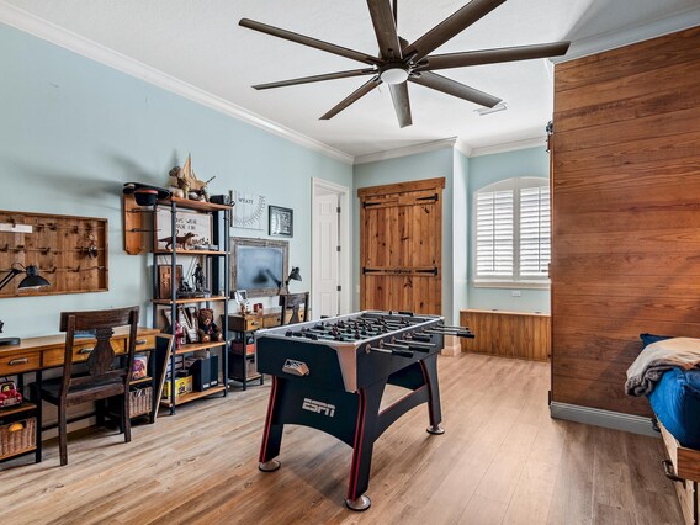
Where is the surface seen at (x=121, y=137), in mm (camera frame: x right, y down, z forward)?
(-1980, -1082, 3342)

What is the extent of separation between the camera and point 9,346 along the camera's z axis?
2443 mm

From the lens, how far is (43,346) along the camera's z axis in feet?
8.17

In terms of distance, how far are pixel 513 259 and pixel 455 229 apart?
98 cm

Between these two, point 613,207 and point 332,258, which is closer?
point 613,207

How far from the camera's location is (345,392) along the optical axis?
88.6 inches

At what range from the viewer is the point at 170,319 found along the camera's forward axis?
3468 millimetres

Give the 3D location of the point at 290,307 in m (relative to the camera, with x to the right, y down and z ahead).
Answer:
(-0.68, 0.51, 4.42)

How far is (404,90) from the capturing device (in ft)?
8.94

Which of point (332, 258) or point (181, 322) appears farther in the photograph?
point (332, 258)

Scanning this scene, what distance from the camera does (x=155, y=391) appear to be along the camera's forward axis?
3198 mm

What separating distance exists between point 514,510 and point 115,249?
341 centimetres

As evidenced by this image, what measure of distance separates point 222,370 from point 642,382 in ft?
11.5

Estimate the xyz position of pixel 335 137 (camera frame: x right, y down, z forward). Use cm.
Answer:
(-20, -174, 543)

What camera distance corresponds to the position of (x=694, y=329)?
9.17ft

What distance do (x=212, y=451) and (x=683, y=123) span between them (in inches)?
158

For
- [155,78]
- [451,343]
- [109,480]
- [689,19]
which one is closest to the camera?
[109,480]

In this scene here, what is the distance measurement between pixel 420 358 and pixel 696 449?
4.66ft

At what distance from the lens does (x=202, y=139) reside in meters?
4.03

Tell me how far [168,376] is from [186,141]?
2.26 meters

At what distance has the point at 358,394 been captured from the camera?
2213 mm

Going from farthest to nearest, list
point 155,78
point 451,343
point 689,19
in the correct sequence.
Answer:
point 451,343 > point 155,78 > point 689,19
